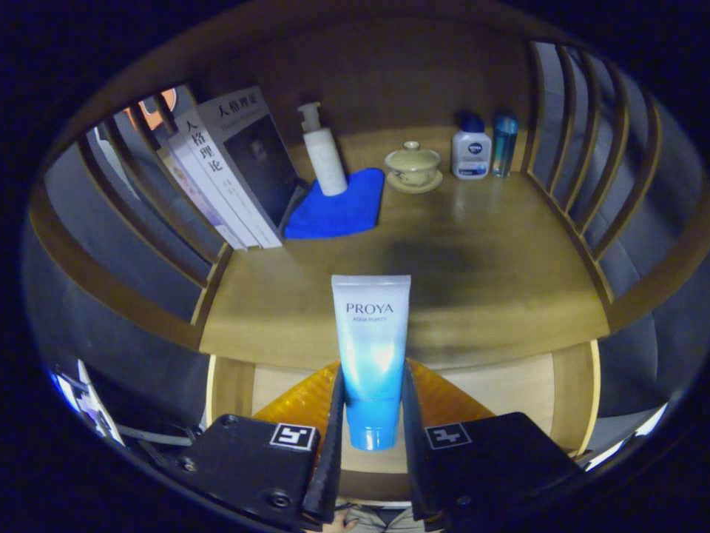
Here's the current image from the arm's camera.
What's the range from the camera to the wooden counter at column 489, row 280 (m)? Format: JSON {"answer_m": 0.229}
Please report the distance between the lens and the blue cloth at column 339, row 209. [m] Format: JSON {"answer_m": 0.333}
closer one? point column 226, row 365 / point column 388, row 431
Format: JSON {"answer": "point column 388, row 431"}
Is it the case that point column 276, row 273 is closer to the camera than point column 518, row 356? Format: JSON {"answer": false}
Which is at less depth: point column 277, row 136 or point column 495, row 237? Format: JSON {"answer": "point column 495, row 237"}
What depth does the camera see point column 526, row 115 at (m)? Format: JSON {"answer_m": 0.224}
How far is point column 277, row 136 located from the blue cloth at column 339, row 209 (m)? Format: JSON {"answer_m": 0.186}
